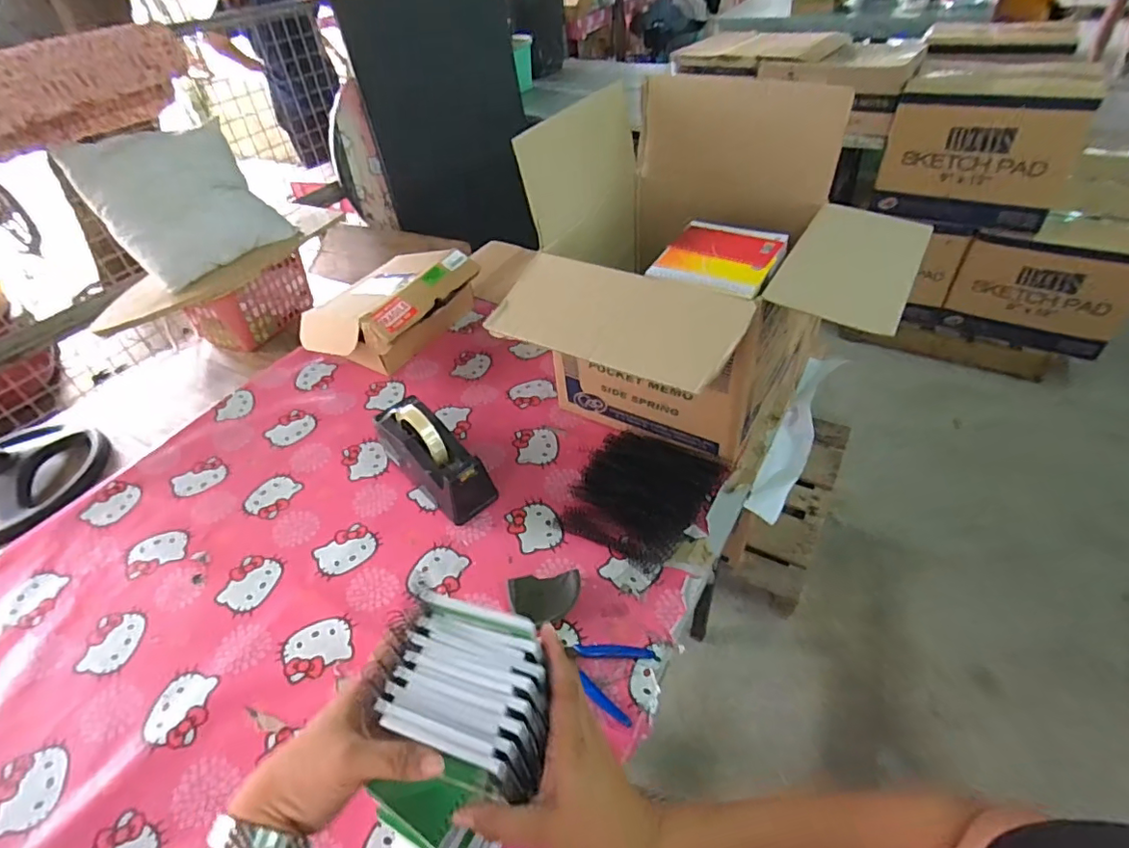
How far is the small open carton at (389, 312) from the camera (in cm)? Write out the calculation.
Edge pixels: (315, 353), (471, 257)
Real size ≈ 36.6 cm
Size in pixels = √((471 − 315)² + (353 − 257)²) = 183 px
Focal length ≈ 550 px
Distance from the camera = focal length × real size / size in pixels = 550 × 36.6 / 183 = 110.0 cm
